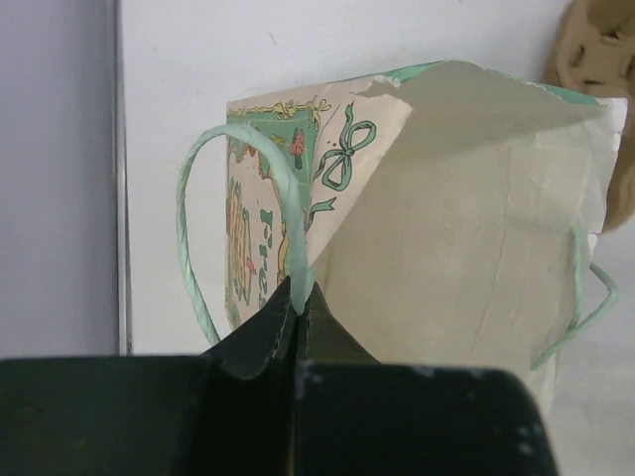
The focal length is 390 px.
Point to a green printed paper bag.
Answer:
(466, 228)

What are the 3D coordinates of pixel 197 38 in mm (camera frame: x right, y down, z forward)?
(-139, -243, 459)

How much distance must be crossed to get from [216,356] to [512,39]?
45.2 centimetres

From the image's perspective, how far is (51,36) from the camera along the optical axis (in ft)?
1.40

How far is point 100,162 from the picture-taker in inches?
19.95

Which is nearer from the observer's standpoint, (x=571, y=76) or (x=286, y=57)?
(x=571, y=76)

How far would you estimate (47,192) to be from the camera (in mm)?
430

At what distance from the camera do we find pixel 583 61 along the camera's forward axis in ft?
1.16

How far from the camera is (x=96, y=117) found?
0.49m

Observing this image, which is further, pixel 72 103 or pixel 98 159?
pixel 98 159

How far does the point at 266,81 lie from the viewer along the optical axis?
17.60 inches

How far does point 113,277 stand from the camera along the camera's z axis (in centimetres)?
53.7

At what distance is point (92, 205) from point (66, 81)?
14.8cm

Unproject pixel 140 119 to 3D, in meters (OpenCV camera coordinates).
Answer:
(-0.217, -0.153, 0.481)

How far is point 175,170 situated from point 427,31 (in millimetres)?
328

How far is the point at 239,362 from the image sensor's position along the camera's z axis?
0.07 metres

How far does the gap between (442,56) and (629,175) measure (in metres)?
0.21

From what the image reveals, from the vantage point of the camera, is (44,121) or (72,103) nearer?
(44,121)
